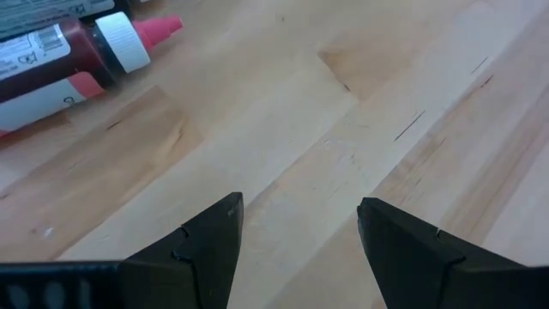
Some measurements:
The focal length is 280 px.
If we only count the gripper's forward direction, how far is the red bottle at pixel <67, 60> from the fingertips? Still 1.4 in.
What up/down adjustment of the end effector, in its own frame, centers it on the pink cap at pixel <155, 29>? The gripper's vertical error to the pink cap at pixel <155, 29>, expressed in its own frame, is 2.7 in up.
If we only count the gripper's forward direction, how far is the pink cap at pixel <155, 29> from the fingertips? Still 2.5 in.
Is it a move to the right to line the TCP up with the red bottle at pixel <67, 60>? no
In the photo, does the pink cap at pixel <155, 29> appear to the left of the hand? yes
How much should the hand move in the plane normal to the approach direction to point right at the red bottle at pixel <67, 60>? It's 4.1 in to the left and 2.1 in up.
